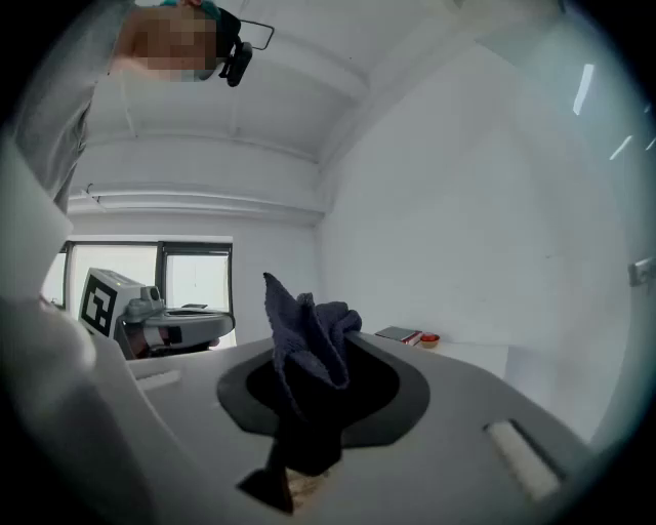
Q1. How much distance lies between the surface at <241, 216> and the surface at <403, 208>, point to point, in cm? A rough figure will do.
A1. 173 cm

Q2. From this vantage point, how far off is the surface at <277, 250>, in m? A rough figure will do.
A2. 1.88 m

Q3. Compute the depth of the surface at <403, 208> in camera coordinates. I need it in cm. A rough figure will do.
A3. 100 cm

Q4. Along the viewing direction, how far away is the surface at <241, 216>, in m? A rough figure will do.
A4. 1.70 m

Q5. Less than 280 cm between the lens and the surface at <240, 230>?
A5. Yes

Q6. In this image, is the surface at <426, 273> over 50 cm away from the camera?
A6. Yes

